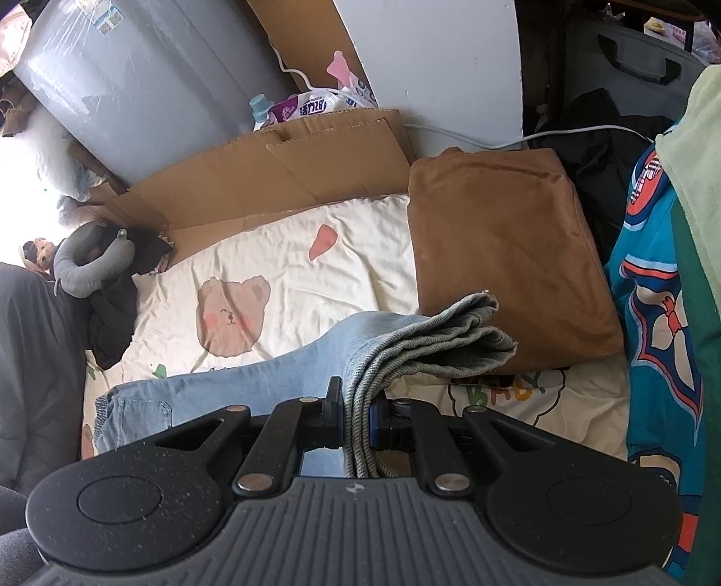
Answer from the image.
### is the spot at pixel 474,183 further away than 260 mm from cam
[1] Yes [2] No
1

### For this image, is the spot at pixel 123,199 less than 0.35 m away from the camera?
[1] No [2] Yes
1

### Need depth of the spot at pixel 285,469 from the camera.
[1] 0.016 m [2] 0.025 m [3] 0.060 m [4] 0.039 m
3

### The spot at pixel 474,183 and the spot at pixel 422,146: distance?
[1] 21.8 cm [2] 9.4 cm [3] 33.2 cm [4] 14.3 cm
4

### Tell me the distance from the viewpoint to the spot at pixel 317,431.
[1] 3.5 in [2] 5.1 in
1

